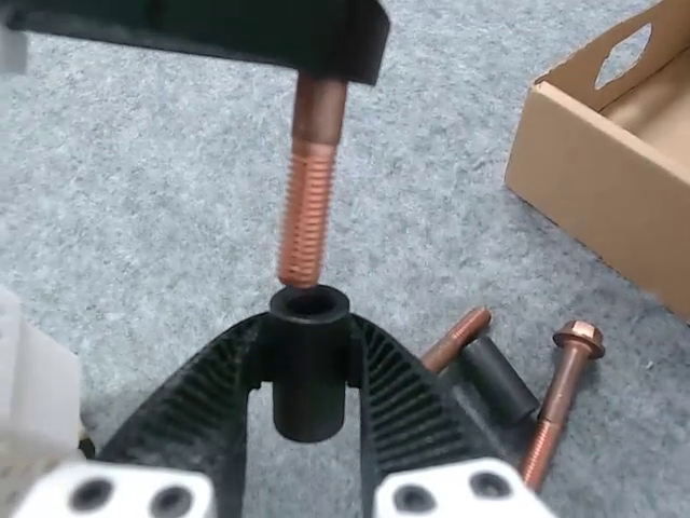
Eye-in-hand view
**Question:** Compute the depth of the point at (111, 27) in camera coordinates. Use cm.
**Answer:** 8.5 cm

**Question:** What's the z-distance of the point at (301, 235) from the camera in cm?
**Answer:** 11.5 cm

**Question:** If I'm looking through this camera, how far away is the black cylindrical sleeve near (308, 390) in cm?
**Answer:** 12.1 cm

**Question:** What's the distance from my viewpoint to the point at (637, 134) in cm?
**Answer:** 26.6 cm

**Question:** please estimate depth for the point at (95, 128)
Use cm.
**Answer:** 33.4 cm

